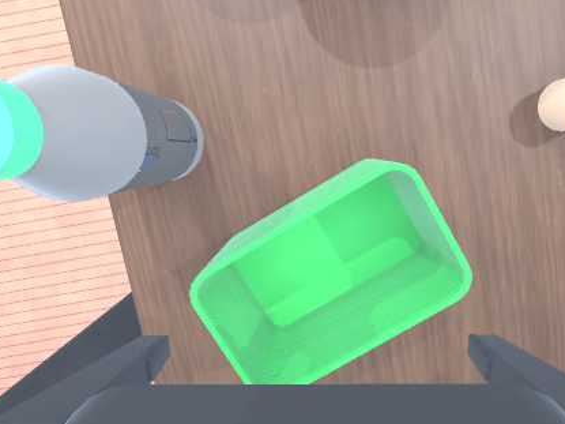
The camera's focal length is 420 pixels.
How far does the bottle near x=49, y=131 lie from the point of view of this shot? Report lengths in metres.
Looking through the camera, the bottle near x=49, y=131 is about 0.140 m away.
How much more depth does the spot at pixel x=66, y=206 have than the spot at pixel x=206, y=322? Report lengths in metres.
The spot at pixel x=66, y=206 sits deeper in the scene than the spot at pixel x=206, y=322, by 1.012 m.
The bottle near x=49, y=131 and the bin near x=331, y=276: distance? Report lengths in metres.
The bottle near x=49, y=131 and the bin near x=331, y=276 sit about 0.192 m from each other.
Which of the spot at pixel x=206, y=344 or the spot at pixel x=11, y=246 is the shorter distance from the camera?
For the spot at pixel x=206, y=344 versus the spot at pixel x=11, y=246, closer to the camera is the spot at pixel x=206, y=344.
